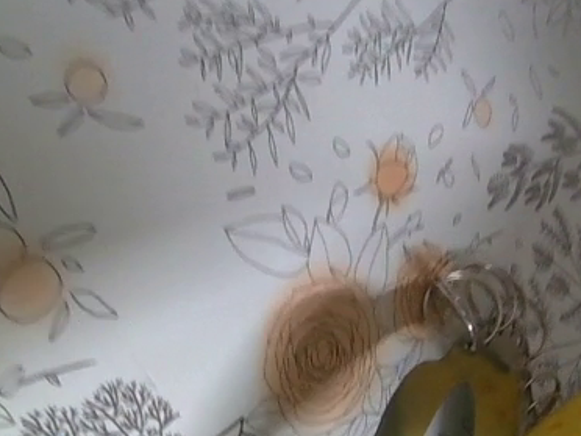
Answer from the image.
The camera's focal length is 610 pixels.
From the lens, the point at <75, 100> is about 0.121 meters away.
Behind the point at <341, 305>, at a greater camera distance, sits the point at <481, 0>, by 0.040 meters.
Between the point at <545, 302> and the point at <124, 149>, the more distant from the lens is the point at <545, 302>.
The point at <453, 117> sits 0.195 meters from the camera.
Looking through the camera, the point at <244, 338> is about 0.145 meters away.
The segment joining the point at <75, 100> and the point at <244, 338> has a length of 0.066 meters.
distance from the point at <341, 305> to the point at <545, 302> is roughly 0.103 meters
